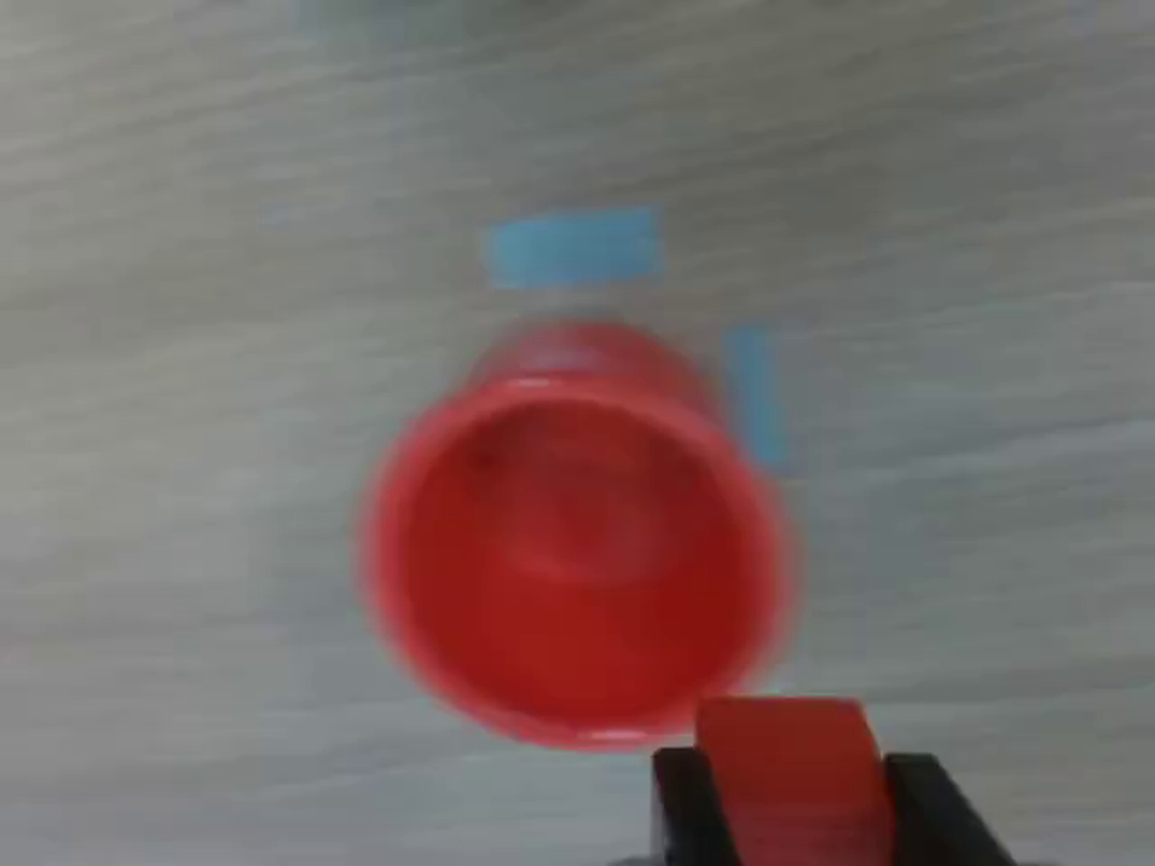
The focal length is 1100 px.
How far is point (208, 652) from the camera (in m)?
0.349
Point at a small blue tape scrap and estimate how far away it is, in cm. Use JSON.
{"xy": [567, 248], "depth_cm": 29.1}
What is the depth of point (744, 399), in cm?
30.3
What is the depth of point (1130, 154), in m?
0.271
